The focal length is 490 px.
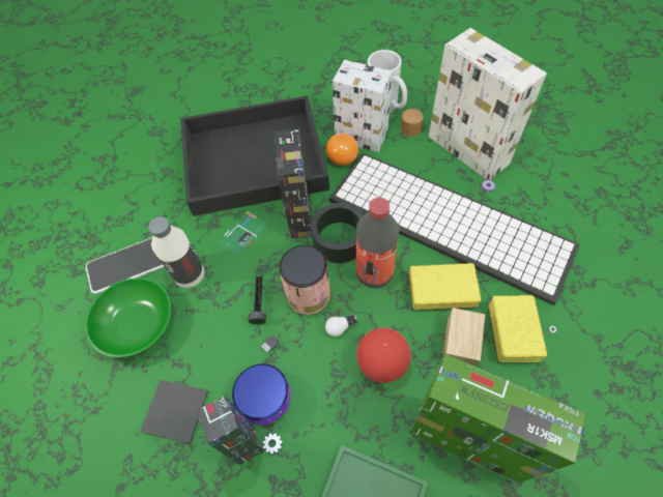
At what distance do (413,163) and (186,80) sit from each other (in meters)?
0.564

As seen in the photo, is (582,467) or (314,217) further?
(314,217)

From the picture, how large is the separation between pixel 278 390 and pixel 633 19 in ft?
3.919

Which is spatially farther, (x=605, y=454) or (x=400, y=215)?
(x=400, y=215)

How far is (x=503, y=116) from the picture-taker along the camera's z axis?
82.6 cm

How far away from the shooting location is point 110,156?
40.57 inches

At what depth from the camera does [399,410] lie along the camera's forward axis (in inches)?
29.37

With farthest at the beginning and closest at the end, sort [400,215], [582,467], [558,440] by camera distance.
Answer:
[400,215]
[582,467]
[558,440]

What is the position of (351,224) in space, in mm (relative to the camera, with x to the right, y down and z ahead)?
(37, -45, 914)

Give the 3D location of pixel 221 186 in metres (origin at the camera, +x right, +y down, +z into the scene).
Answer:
(-0.217, -0.121, 0.974)

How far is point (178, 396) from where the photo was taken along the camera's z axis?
2.512 ft

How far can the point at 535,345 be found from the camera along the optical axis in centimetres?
74.9

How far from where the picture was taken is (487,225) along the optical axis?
2.913ft

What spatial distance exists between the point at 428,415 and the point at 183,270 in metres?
0.452

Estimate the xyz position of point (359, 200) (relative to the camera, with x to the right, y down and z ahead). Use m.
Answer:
(0.053, -0.090, 0.926)

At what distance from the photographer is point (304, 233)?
2.949 ft

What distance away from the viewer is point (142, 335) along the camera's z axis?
2.690ft

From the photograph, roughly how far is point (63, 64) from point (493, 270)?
42.98 inches

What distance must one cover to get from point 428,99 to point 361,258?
18.73 inches

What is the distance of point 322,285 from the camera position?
76.4cm

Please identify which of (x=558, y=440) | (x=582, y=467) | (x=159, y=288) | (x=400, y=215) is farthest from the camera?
(x=400, y=215)

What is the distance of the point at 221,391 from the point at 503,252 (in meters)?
0.526
